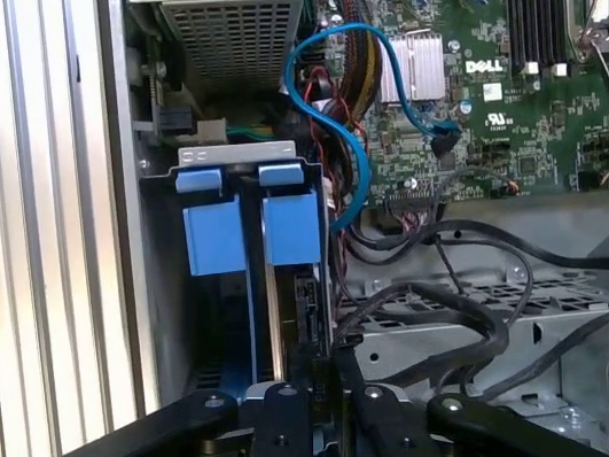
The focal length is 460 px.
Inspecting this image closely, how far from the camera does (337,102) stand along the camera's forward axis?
0.254m

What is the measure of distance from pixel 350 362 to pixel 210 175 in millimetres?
82

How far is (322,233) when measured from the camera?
181 mm

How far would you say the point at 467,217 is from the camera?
33.6cm

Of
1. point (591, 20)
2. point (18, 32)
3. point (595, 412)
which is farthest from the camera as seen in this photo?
point (591, 20)

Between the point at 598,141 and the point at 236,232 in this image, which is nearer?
the point at 236,232

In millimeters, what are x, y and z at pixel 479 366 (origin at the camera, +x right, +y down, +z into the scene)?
(92, 73, 243)

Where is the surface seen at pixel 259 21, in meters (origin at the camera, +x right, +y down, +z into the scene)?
(-0.018, -0.083, 0.179)

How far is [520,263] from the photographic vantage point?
0.339 metres

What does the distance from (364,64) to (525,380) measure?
18.5 cm

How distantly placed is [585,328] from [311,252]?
0.150 meters

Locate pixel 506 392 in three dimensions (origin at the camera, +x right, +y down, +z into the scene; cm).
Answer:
(10.8, 8.8, 24.8)

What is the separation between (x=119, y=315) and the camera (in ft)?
1.029

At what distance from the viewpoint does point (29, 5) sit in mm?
299

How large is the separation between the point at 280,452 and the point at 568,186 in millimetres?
327

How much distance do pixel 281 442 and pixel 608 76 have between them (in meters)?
0.355

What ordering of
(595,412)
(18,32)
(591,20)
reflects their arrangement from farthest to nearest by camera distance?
(591,20), (18,32), (595,412)

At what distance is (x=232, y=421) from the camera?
0.331 ft

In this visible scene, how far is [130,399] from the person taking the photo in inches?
12.45

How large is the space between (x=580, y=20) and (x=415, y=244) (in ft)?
0.652

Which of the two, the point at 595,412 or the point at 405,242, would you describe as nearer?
the point at 595,412

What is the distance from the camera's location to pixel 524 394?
0.817 ft

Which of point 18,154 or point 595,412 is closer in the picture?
point 595,412
